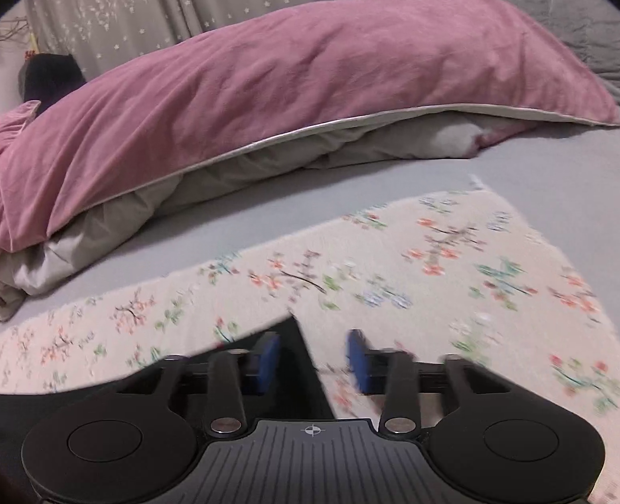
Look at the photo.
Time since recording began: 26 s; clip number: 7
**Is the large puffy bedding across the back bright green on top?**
No, the top of the large puffy bedding is pink, not green.

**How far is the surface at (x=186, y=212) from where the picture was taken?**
325 millimeters

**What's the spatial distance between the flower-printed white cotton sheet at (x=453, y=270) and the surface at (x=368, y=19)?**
273 millimeters

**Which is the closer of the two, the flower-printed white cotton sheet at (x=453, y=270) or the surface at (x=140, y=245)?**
the flower-printed white cotton sheet at (x=453, y=270)

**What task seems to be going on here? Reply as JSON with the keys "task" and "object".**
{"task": "handling or folding cloth", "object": "black cloth"}

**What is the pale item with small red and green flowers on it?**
It is a piece of cloth that looks like a sheet.

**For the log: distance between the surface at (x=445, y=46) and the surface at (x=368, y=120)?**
124 millimeters

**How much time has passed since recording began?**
26 seconds

